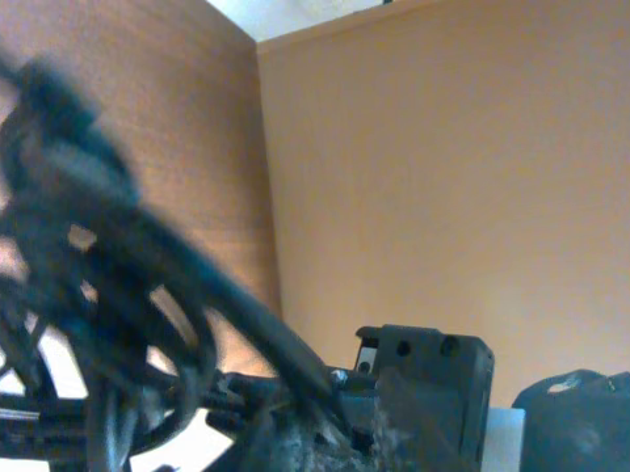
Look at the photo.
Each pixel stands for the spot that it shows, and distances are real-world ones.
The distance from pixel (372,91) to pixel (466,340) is 77 cm.
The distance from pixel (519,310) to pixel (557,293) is 7 cm.
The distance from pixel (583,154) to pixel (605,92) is 11 cm.
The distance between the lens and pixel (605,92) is 68 cm.
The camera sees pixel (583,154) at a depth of 70 cm.
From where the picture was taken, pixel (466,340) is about 17 cm away.
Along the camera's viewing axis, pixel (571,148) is 71 cm out.
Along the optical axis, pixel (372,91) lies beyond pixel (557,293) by 14 cm.
